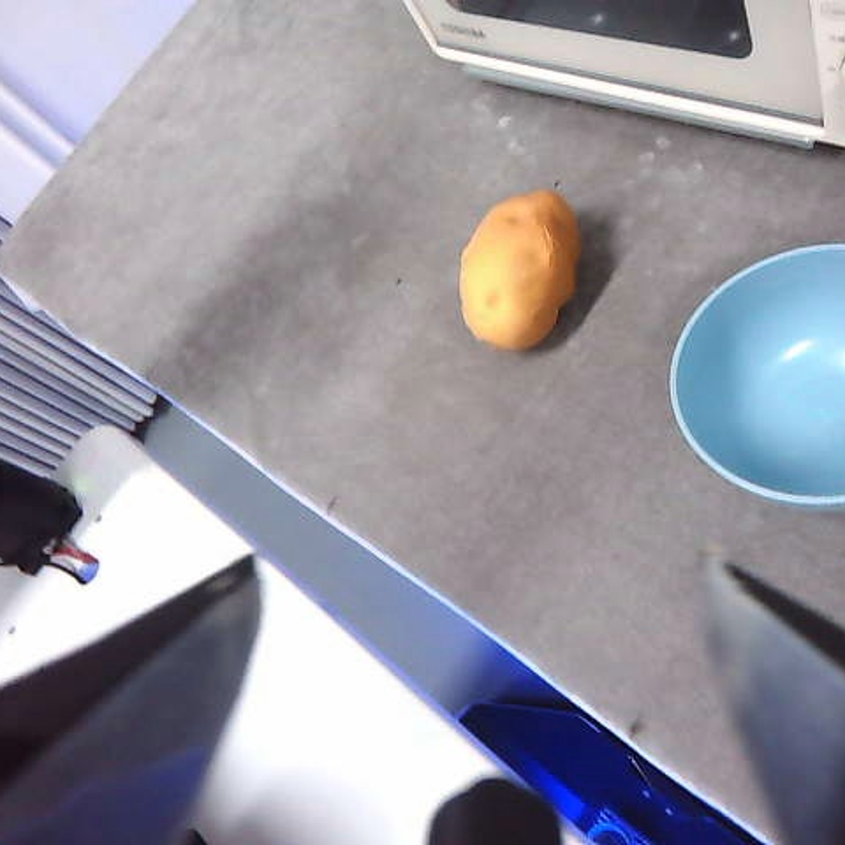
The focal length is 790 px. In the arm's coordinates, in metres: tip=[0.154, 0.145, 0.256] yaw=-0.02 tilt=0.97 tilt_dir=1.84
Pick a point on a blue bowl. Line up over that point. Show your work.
Blue bowl: pixel (830, 368)
Spot straight below the gripper: (706, 769)
Error right in the picture ~ 0.085 m
Error up in the picture ~ 0.172 m
Picture right, in the arm's axes = (cos(yaw), sin(yaw)) = (cos(-0.02), sin(-0.02)) = (1.000, -0.020)
Picture up, in the arm's axes = (-sin(yaw), cos(yaw)) = (0.020, 1.000)
Move = error right * picture right + error up * picture up = 0.085 * (1.000, -0.020) + 0.172 * (0.020, 1.000) = (0.088, 0.170) m
Goal = tip + move = (0.154, 0.145) + (0.088, 0.170) = (0.242, 0.315) m
Length of the move = sqrt(0.088**2 + 0.170**2) = 0.191 m
Lined up to begin with (within 0.02 m)? 0.191 >= 0.02, so no
